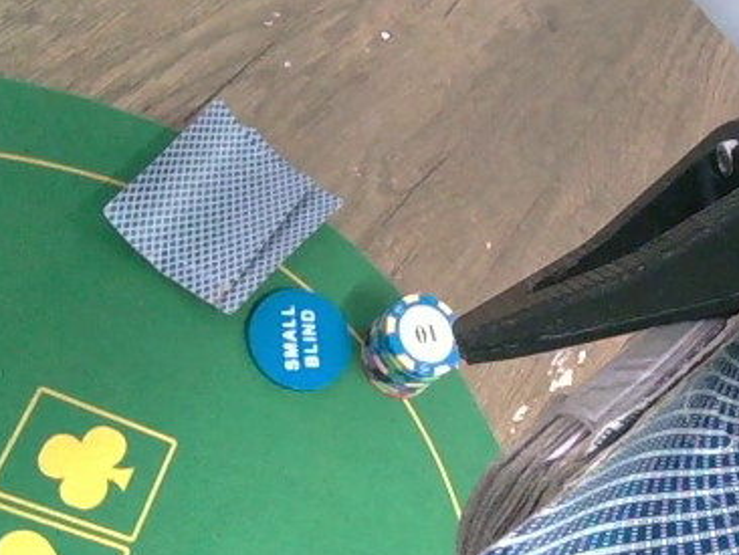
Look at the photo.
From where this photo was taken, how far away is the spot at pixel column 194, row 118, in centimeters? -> 39.8 cm
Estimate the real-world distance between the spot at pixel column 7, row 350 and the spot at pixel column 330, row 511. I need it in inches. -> 5.7 in
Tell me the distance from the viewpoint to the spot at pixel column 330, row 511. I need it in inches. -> 13.7 in
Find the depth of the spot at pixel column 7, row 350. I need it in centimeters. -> 32.1 cm
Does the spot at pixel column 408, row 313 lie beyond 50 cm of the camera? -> no
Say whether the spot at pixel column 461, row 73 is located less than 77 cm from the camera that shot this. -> yes
